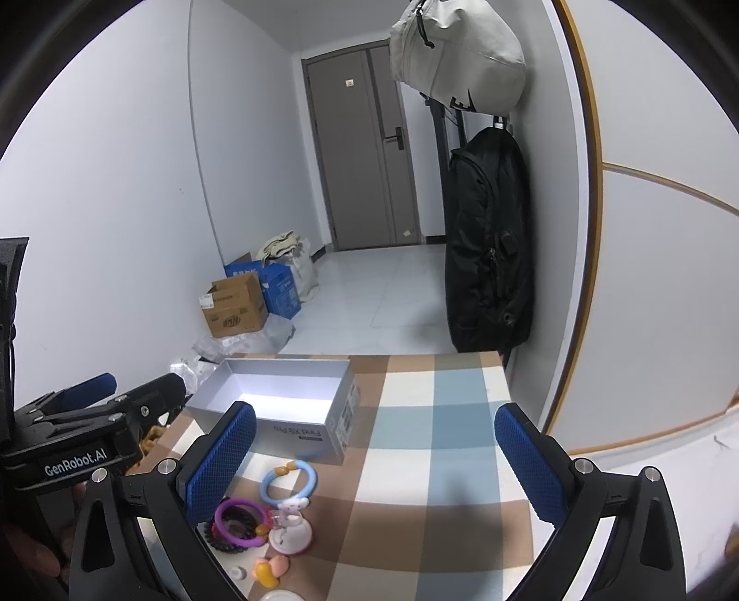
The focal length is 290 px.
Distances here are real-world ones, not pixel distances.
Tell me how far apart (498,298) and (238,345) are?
1020 millimetres

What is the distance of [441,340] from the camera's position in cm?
114.6

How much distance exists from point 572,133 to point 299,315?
58.36 inches

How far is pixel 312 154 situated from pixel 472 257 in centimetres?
233.3

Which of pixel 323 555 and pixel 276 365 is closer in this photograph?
pixel 323 555

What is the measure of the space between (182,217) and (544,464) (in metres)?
1.42

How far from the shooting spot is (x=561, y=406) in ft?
1.32

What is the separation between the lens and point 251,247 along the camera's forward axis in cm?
156.1

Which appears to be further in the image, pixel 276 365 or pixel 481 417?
pixel 276 365

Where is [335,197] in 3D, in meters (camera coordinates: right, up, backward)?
(-0.385, 1.128, -2.403)

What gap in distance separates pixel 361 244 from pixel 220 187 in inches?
59.92

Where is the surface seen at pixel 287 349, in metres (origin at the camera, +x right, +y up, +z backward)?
(-0.410, -0.128, -1.255)

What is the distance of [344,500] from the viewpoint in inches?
8.49

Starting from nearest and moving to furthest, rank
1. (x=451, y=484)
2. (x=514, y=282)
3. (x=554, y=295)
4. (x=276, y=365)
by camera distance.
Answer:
(x=451, y=484)
(x=276, y=365)
(x=554, y=295)
(x=514, y=282)

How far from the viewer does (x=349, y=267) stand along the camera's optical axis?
2143mm

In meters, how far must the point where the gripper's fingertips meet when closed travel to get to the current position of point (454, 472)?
0.15

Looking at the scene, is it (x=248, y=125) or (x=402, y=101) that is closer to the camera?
(x=248, y=125)

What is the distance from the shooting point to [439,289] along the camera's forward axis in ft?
5.20

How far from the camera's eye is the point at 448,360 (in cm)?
37.1

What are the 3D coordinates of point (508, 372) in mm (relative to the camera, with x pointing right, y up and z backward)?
(335, -130, -666)

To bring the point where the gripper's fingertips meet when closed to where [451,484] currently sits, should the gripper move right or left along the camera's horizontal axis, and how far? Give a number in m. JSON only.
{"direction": "right", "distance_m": 0.063}

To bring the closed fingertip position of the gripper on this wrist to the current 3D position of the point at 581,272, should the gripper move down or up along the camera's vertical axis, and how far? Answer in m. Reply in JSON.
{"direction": "up", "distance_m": 0.098}

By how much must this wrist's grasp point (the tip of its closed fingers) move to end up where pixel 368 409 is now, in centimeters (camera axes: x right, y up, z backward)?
(-1.1, -6.5, -18.8)

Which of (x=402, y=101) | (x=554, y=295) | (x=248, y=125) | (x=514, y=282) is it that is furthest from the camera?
(x=402, y=101)

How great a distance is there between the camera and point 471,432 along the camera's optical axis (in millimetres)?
260

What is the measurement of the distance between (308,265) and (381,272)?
20.71 inches

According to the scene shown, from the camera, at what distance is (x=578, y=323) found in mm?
324
